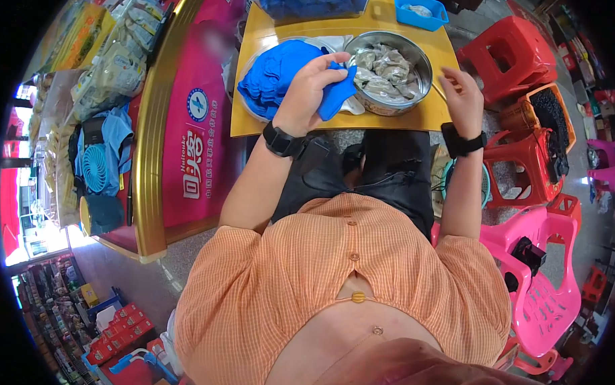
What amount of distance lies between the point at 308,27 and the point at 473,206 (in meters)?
0.567

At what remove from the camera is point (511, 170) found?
700 mm

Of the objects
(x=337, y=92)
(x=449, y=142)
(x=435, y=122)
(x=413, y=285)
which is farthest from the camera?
(x=435, y=122)

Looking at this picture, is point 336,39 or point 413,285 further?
point 336,39

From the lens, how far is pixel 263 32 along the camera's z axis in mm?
435

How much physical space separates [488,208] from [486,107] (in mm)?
547

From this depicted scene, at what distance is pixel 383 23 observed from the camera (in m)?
0.386

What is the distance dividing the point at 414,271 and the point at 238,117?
18.78 inches

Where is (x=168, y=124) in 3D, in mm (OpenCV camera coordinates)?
(-292, -144, 343)

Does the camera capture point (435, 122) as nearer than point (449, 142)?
No

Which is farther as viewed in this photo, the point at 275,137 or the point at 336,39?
the point at 336,39

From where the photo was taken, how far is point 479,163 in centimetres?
27.2

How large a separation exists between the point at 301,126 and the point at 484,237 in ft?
2.694

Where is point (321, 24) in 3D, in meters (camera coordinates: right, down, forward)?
(0.030, -0.443, 0.408)

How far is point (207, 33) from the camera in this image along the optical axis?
39.6 centimetres

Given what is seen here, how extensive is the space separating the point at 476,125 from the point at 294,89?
29.9 cm

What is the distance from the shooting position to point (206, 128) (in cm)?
48.8

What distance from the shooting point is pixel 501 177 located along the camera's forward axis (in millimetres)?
734

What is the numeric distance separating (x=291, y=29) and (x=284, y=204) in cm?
46.5

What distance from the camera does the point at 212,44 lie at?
1.414ft

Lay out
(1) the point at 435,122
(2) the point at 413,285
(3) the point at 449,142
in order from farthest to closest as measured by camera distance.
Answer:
1. (1) the point at 435,122
2. (3) the point at 449,142
3. (2) the point at 413,285

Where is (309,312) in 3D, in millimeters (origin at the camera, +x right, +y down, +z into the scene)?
(1, 118, 180)

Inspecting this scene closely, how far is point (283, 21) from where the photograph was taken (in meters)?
0.415
